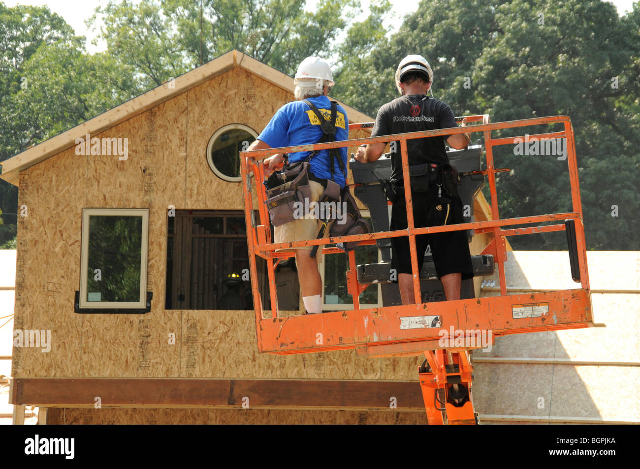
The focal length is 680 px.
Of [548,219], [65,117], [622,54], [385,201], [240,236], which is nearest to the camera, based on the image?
[548,219]

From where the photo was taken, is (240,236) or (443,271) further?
(240,236)

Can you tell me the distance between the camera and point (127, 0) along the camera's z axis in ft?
151

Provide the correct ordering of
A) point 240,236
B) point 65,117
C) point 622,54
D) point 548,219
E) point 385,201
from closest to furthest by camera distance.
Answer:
point 548,219 → point 385,201 → point 240,236 → point 622,54 → point 65,117

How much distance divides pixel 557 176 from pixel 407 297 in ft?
86.2

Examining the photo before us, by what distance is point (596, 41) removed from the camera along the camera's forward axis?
30.9 meters

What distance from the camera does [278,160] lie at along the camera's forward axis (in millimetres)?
5770

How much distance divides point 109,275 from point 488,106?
952 inches

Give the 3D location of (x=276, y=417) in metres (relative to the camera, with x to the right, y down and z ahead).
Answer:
(-0.74, 3.10, 11.58)

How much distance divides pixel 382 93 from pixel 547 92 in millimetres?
7920

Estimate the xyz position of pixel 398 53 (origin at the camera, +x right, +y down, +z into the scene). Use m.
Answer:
(4.04, -9.29, 35.12)

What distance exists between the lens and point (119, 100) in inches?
1606

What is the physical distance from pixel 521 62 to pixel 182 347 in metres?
25.8

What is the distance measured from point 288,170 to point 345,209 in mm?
581

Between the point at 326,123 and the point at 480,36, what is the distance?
30.4m

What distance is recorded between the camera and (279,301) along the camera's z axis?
33.9 ft

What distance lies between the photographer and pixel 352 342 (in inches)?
199

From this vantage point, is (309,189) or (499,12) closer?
(309,189)

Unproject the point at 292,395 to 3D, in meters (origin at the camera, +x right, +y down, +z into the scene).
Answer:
(-0.40, 2.33, 9.85)

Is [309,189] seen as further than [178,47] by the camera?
No

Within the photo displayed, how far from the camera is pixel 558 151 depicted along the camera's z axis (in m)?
6.03

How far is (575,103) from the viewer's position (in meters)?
30.6

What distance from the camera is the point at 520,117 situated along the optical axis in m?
29.7
